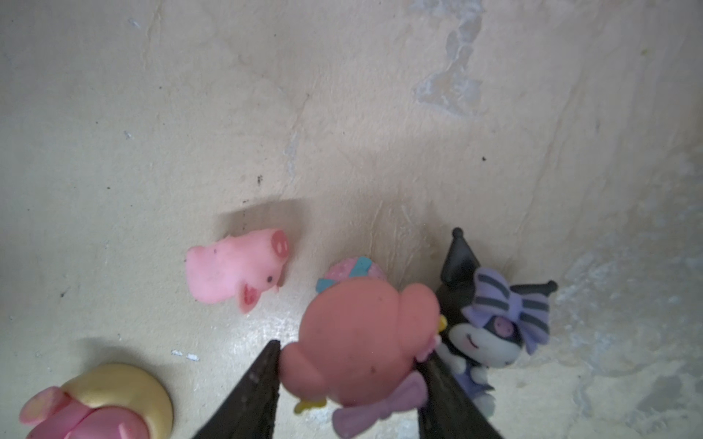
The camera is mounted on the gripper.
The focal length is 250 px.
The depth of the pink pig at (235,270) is 10 centimetres.
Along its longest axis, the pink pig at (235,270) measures 4 centimetres.
